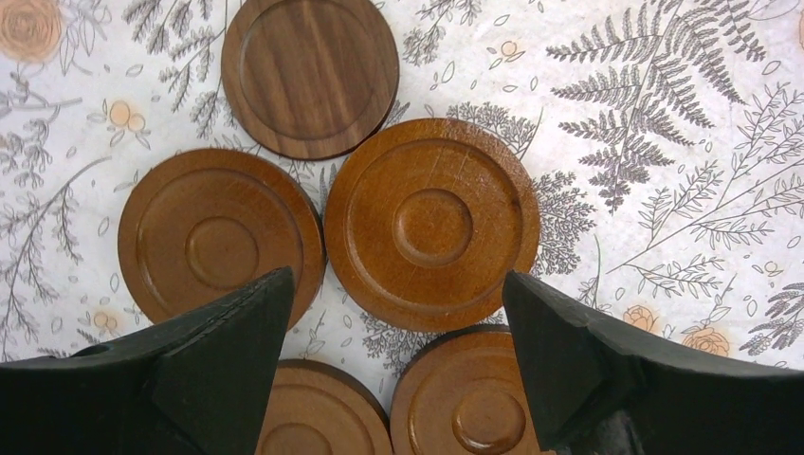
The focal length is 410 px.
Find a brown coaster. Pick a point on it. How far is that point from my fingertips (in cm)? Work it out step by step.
Where the fingertips would meet: at (398, 283), depth ~ 14.9 cm
Brown coaster: at (311, 61), depth ~ 20.2 cm
Ahead = object depth - fingertip depth = 20.2 - 14.9 = 5.3 cm
Right of the fingertips ~ -4.4 cm
Down from the fingertips ~ -10.4 cm
Straight-line distance = sqrt(ahead**2 + right**2 + down**2) = sqrt(5.3**2 + (-4.4)**2 + (-10.4)**2) = 12.5 cm
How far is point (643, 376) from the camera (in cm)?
6.6
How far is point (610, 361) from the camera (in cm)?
7.7
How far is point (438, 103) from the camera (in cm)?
20.8
